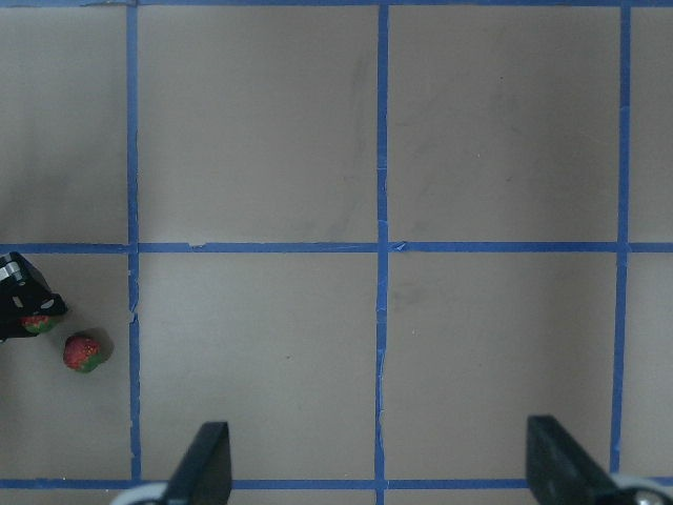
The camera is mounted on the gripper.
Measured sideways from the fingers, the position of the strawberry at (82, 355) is 25.2 centimeters left.
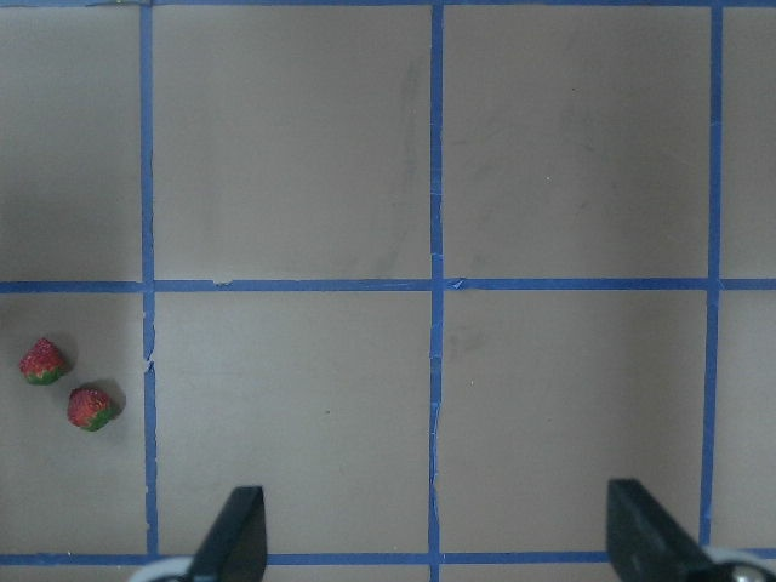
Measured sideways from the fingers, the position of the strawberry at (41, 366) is 29.3 centimeters left.
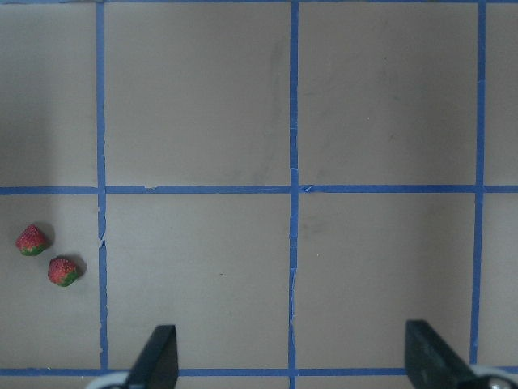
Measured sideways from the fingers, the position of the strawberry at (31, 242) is 29.0 centimeters left.
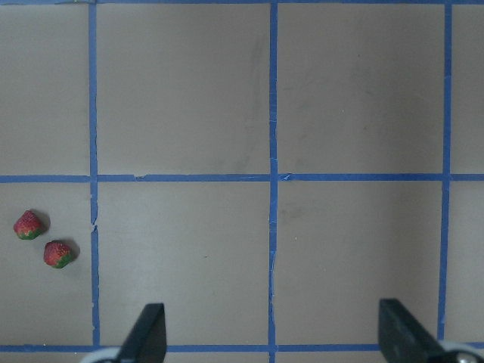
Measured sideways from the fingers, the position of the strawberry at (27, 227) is 29.2 centimeters left.
